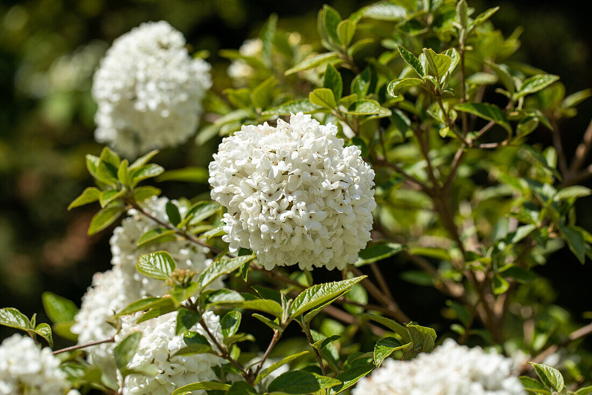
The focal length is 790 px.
Range to the green leaf at pixel (320, 295)? Report lengths in inches. Format: JSON
Answer:
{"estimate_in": 16.9}
Guess how far the spot at pixel (294, 222) is from the lens. Report lengths in inches. Format: JSON
Answer:
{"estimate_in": 17.3}
does the brown stem at pixel (84, 346) sit further than 7.4 inches away from the lens
Format: JSON
Answer:
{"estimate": true}
What distance is the spot at pixel (329, 22) from the camera at? Report lengths in inches. Format: JSON
Answer:
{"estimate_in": 22.1}
Quick one: depth of the spot at pixel (361, 205)? Report lengths in inches. Format: JSON
Answer:
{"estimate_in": 17.8}
What distance is the spot at pixel (139, 55) from the camera at? Report lengths in inches. Format: JSON
Answer:
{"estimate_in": 26.0}
